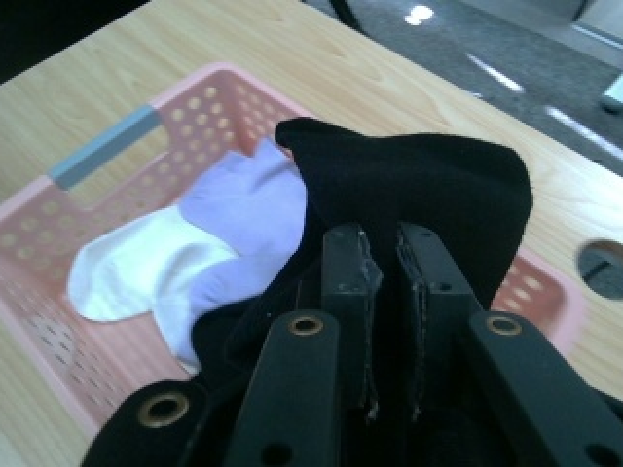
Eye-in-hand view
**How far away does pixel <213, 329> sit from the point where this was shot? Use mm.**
278 millimeters

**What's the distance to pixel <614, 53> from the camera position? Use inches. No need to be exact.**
49 inches

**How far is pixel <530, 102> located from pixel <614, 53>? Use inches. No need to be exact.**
14 inches

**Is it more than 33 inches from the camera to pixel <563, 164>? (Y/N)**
N

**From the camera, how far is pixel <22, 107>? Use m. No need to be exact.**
0.43 meters

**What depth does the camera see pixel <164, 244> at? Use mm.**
333 millimeters

